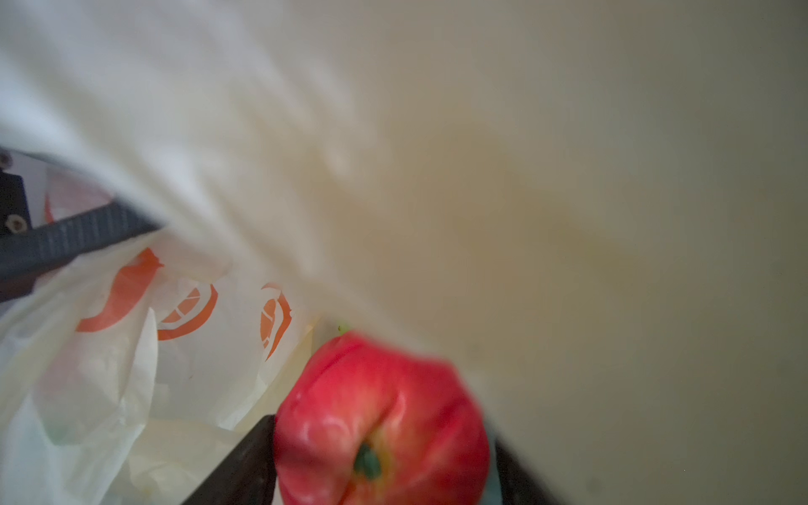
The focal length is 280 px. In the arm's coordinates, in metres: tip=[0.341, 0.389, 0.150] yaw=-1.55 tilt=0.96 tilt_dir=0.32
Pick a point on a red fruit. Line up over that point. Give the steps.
Red fruit: at (380, 420)
Spot straight below the gripper: (387, 429)
Gap right in the picture ≈ 0.005 m, after correcting for the viewing angle (in raw pixels, the point is left of the landing spot)
Gap up in the picture ≈ 0.003 m
Picture right, in the arm's axes = (cos(yaw), sin(yaw)) = (cos(-1.55), sin(-1.55)) = (0.021, -1.000)
Picture up, in the arm's axes = (-sin(yaw), cos(yaw)) = (1.000, 0.021)
Move = gap right · picture right + gap up · picture up = 0.005 · (0.021, -1.000) + 0.003 · (1.000, 0.021) = (0.003, -0.005) m
Goal = tip + move = (0.341, 0.389) + (0.003, -0.005) = (0.344, 0.384) m
Length of the move = √(0.003² + (-0.005)²) = 0.006 m
Lined up to begin with (within 0.02 m)? 0.006 < 0.02, so yes
